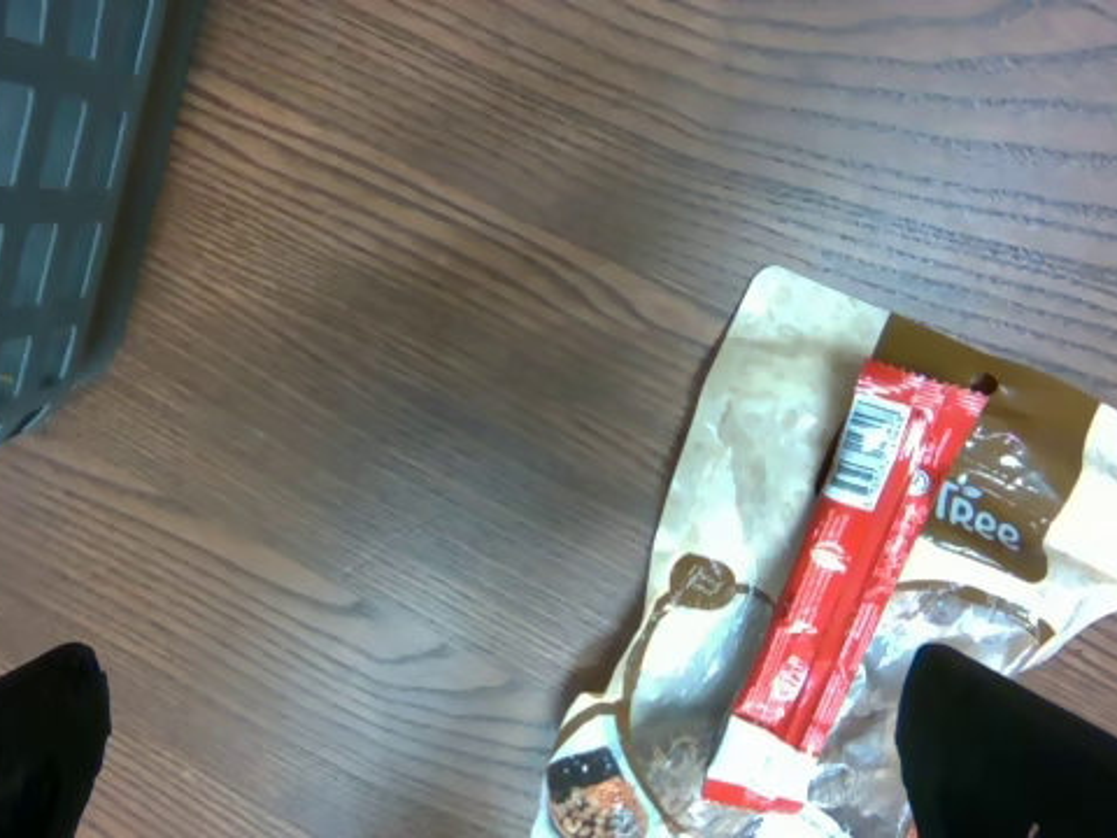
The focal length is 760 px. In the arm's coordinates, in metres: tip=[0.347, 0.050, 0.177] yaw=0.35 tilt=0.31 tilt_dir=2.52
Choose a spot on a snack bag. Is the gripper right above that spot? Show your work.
Snack bag: pixel (1053, 543)
Spot straight below the gripper: (580, 415)
Gap right in the picture ≈ 0.146 m
Gap up in the picture ≈ -0.028 m
Picture right, in the arm's axes = (cos(yaw), sin(yaw)) = (cos(0.35), sin(0.35)) = (0.939, 0.343)
Picture up, in the arm's axes = (-sin(yaw), cos(yaw)) = (-0.343, 0.939)
Move = gap right · picture right + gap up · picture up = 0.146 · (0.939, 0.343) + (-0.028) · (-0.343, 0.939) = (0.147, 0.024) m
Target = tip + move = (0.347, 0.050) + (0.147, 0.024) = (0.494, 0.074) m
Distance to move = √(0.147² + 0.024²) = 0.149 m
Lined up (within 0.02 m)? 0.149 ≥ 0.02, so no
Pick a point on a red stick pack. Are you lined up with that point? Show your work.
Red stick pack: pixel (913, 415)
Spot straight below the gripper: (580, 415)
Gap right in the picture ≈ 0.097 m
Gap up in the picture ≈ 0.012 m
Picture right, in the arm's axes = (cos(yaw), sin(yaw)) = (cos(0.35), sin(0.35)) = (0.939, 0.343)
Picture up, in the arm's axes = (-sin(yaw), cos(yaw)) = (-0.343, 0.939)
Move = gap right · picture right + gap up · picture up = 0.097 · (0.939, 0.343) + 0.012 · (-0.343, 0.939) = (0.087, 0.045) m
Target = tip + move = (0.347, 0.050) + (0.087, 0.045) = (0.434, 0.095) m
Distance to move = √(0.087² + 0.045²) = 0.098 m
Lined up (within 0.02 m)? 0.098 ≥ 0.02, so no
